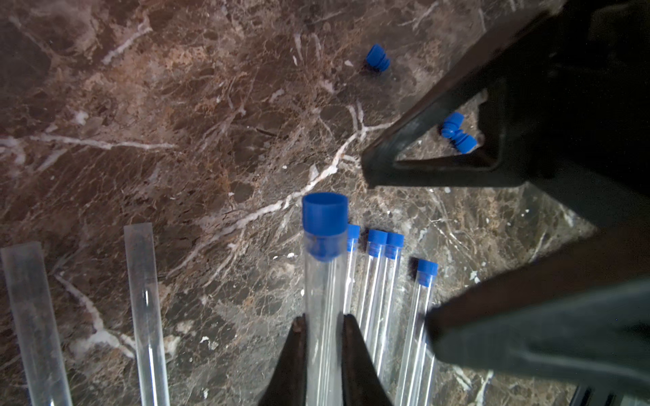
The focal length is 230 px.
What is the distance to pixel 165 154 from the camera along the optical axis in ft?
0.554

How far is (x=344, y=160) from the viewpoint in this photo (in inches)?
7.96

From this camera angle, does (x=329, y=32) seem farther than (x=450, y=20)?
No

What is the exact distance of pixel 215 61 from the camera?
0.604 feet

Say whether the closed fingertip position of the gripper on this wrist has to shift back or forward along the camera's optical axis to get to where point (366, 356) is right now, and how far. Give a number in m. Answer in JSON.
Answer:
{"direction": "back", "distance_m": 0.030}

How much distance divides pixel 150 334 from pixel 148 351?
1.0 cm

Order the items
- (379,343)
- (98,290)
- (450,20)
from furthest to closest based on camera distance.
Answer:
(450,20) → (379,343) → (98,290)

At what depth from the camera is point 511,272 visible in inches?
1.79

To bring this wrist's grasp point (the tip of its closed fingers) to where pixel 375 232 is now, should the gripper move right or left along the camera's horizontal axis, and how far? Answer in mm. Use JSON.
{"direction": "right", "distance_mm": 46}

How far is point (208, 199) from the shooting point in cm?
17.3

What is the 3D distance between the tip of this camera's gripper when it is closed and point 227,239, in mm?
106

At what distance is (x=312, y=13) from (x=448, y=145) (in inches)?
6.95

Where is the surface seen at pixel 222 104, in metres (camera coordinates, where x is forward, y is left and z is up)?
(0.182, 0.078, 0.070)

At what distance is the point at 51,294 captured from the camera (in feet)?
0.473

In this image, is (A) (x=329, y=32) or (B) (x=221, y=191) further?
(A) (x=329, y=32)

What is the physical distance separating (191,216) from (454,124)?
9.53 inches

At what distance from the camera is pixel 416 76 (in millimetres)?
230

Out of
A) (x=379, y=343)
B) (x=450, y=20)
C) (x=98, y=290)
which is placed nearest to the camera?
(x=98, y=290)

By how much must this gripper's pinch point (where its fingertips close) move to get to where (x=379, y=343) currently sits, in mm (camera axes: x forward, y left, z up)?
(97, -50, -65)

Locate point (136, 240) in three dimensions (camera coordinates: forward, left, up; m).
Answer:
(0.154, 0.124, -0.027)

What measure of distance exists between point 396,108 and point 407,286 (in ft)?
0.513

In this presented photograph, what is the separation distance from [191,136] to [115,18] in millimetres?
99

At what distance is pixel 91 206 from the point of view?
154 mm

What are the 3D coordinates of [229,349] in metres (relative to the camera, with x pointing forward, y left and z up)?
(0.165, 0.065, -0.103)

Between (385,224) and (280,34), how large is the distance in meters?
0.183

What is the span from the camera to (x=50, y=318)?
14.3 centimetres

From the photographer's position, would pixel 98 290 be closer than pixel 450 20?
Yes
